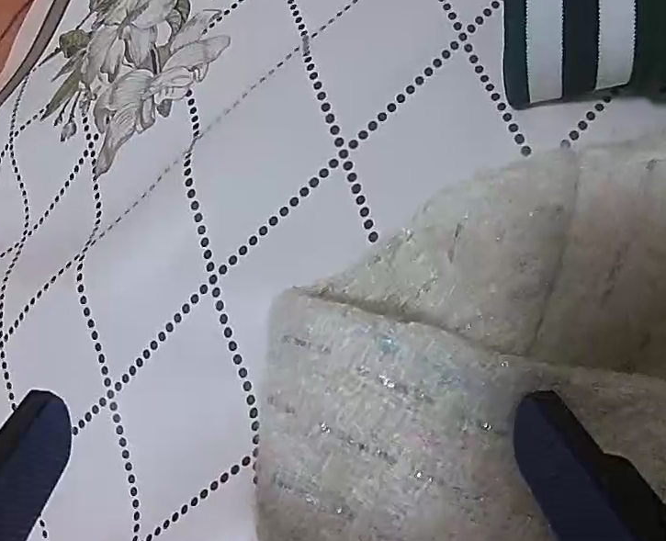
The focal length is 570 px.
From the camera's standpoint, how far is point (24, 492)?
0.271 ft

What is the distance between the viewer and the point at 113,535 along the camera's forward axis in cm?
18.4

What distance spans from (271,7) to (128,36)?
92mm

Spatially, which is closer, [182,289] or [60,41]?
[182,289]

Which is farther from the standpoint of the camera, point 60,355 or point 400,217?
point 60,355

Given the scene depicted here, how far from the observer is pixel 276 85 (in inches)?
8.56

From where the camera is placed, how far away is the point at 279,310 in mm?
180

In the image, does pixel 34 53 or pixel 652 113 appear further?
pixel 34 53

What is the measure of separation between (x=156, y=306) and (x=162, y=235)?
0.095 feet

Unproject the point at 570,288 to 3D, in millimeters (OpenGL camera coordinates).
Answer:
(62, -5, -138)

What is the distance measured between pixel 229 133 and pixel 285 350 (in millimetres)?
95

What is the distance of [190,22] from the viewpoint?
0.255 metres

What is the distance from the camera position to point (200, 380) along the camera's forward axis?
0.189 m

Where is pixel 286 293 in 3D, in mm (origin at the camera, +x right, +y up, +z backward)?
(-15, -7, -183)

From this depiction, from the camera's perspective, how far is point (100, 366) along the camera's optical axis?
0.682 ft

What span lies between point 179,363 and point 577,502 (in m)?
0.146

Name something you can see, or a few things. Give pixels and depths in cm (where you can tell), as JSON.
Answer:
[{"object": "fluffy white garment", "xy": [606, 437]}, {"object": "white sheet", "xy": [193, 253], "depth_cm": 20.6}]

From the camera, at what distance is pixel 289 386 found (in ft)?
0.549
